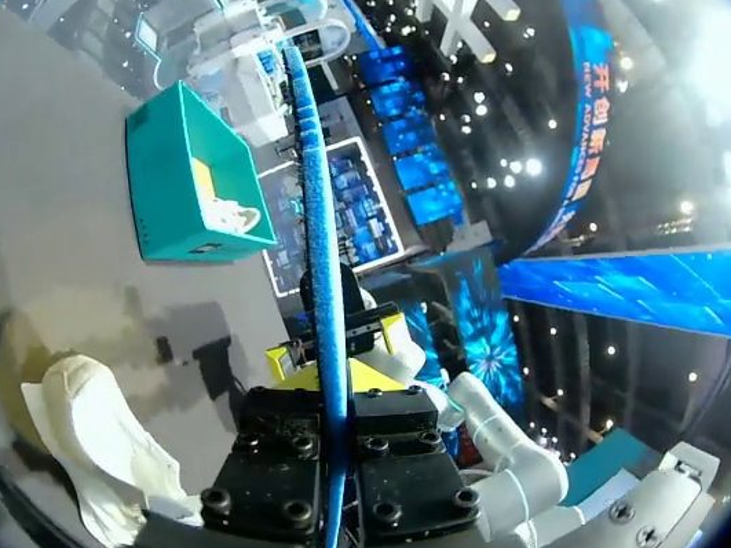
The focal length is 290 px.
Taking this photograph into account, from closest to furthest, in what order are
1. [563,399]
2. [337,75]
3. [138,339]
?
[138,339], [563,399], [337,75]

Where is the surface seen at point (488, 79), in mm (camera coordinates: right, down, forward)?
(2572, -3906, 4585)

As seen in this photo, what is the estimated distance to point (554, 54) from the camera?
2880 mm

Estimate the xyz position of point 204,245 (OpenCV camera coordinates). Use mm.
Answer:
(-280, -46, 451)

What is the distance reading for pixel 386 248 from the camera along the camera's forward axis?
21.510 ft

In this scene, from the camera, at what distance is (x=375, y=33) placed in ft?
19.192

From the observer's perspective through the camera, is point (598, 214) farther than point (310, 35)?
No

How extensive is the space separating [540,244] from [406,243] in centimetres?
295.5

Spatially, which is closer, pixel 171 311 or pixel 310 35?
pixel 171 311

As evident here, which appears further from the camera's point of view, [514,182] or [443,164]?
[443,164]

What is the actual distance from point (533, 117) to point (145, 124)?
5.583 meters

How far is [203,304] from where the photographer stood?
52.4cm

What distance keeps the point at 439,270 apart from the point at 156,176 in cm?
248.5

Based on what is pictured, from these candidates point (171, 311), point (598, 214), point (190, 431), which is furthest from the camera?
point (598, 214)

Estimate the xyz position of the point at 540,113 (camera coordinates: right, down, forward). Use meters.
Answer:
(3.091, -2.704, 3.821)

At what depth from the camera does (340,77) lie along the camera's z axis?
6.074 meters

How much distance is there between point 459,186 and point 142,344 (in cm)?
694.3

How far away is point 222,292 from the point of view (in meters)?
0.625

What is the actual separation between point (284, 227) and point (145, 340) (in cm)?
518.6

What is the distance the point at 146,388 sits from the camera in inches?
11.52

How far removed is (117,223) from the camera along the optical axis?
0.319 meters

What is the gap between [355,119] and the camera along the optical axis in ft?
20.611

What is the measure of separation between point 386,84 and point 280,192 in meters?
3.898
